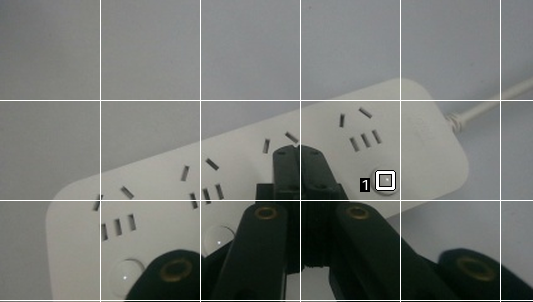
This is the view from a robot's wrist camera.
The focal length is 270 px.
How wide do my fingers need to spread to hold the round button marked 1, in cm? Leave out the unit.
1.5

